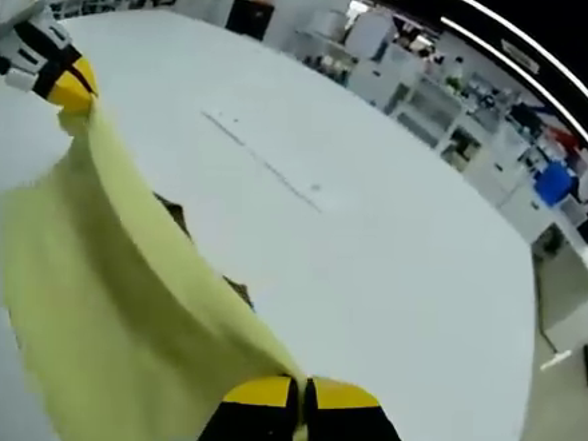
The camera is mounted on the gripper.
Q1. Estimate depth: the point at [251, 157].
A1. about 41.2 centimetres

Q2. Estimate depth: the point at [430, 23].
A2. about 466.6 centimetres

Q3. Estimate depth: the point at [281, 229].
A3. about 32.9 centimetres

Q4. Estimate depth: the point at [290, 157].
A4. about 44.8 centimetres

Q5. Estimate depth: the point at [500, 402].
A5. about 24.7 centimetres

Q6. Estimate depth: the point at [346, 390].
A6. about 8.8 centimetres

